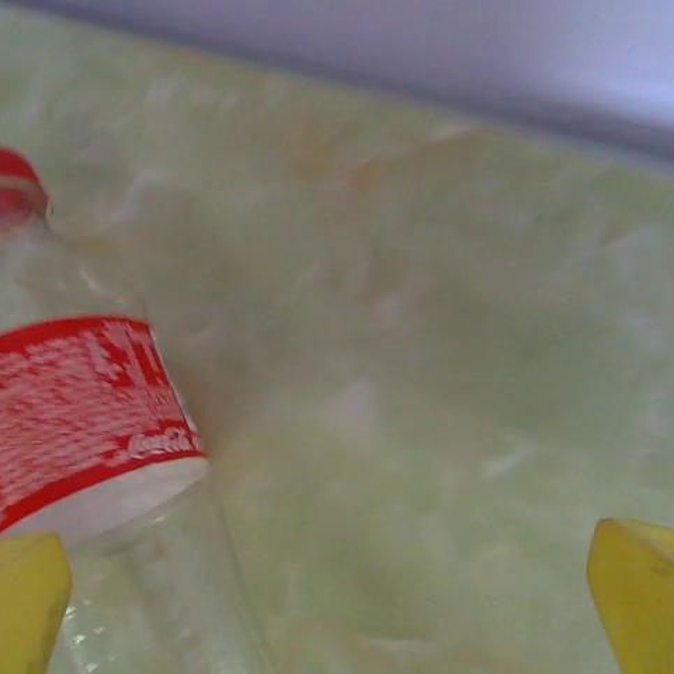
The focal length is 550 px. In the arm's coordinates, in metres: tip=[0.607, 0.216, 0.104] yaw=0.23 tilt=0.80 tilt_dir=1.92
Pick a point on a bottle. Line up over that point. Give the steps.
Bottle: at (61, 407)
Going straight down, the gripper lands at: (360, 546)
Offset right in the image ≈ -0.068 m
Offset up in the image ≈ 0.034 m
Image right, in the arm's axes = (cos(yaw), sin(yaw)) = (cos(0.23), sin(0.23)) = (0.974, 0.228)
Image up, in the arm's axes = (-sin(yaw), cos(yaw)) = (-0.228, 0.974)
Move = offset right × image right + offset up × image up = -0.068 × (0.974, 0.228) + 0.034 × (-0.228, 0.974) = (-0.074, 0.018) m
Goal = tip + move = (0.607, 0.216) + (-0.074, 0.018) = (0.533, 0.234) m
Distance to move = √((-0.074)² + 0.018²) = 0.076 m
Lined up to begin with (within 0.02 m)? 0.076 ≥ 0.02, so no
